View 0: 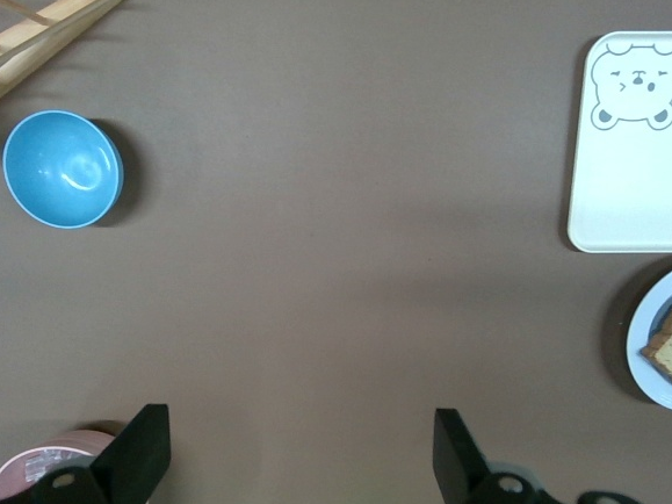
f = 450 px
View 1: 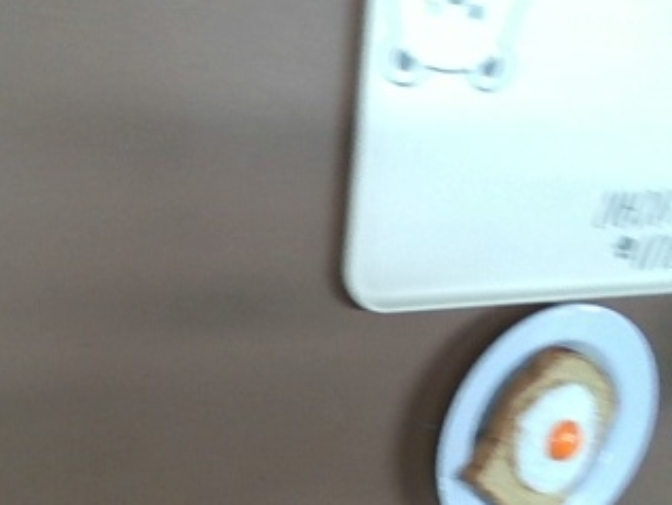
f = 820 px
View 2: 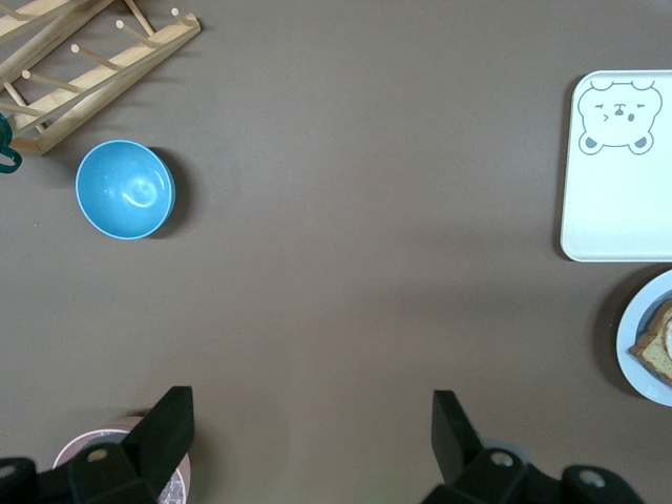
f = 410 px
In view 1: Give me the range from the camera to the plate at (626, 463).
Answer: 72.1 cm
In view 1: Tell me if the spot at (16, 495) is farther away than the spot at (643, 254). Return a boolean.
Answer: false
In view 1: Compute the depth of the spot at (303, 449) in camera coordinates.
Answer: 59.0 cm
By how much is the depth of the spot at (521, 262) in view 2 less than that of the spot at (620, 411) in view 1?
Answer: 9.3 cm
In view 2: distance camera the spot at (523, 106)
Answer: 57.2 cm
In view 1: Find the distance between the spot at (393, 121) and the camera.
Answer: 56.9 cm
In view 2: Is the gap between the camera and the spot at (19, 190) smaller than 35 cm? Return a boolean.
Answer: false
